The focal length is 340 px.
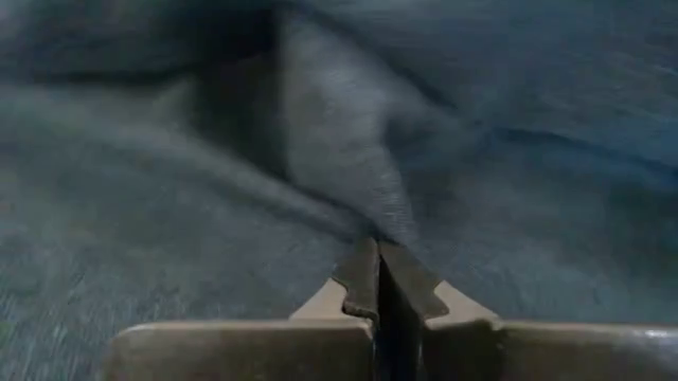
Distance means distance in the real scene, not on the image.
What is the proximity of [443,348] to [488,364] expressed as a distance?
14 millimetres

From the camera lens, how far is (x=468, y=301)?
0.065 metres

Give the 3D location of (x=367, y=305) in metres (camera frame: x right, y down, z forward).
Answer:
(0.005, 0.021, 0.064)

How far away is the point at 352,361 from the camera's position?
35 mm

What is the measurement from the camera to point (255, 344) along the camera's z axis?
0.034m

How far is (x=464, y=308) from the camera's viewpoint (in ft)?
0.205

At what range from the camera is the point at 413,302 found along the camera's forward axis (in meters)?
0.065

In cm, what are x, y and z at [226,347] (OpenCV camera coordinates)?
(-1.1, 1.6, 3.4)

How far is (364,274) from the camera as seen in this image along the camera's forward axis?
77 mm

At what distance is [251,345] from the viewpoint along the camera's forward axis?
3.4 cm

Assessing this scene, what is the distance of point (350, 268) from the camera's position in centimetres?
8.0

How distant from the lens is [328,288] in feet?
0.230

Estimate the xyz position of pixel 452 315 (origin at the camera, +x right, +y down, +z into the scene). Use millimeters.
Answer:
(20, 22, 59)
